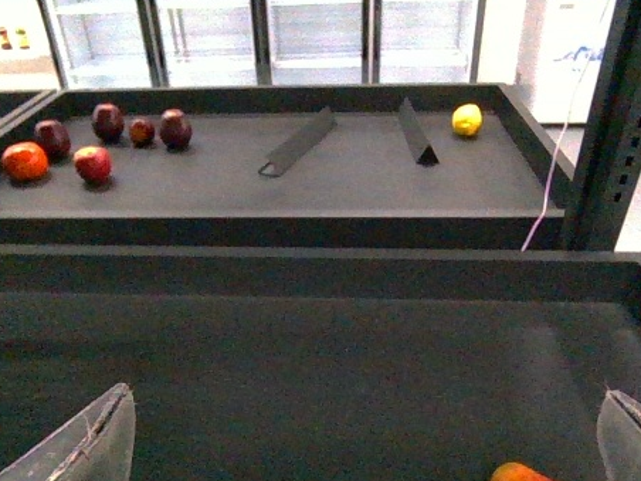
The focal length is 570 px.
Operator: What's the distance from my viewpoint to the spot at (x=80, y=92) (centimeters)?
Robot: 159.4cm, roughly.
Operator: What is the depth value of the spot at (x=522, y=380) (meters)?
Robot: It's roughly 0.666m from the lens.
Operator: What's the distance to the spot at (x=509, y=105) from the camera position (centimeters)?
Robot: Its depth is about 140.1cm.
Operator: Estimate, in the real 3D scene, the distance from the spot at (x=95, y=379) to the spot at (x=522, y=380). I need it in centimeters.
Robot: They're about 51.9cm apart.
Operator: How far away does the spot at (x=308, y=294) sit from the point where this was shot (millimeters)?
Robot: Depth: 822mm.
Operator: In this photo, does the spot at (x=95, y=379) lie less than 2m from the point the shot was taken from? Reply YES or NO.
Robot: YES
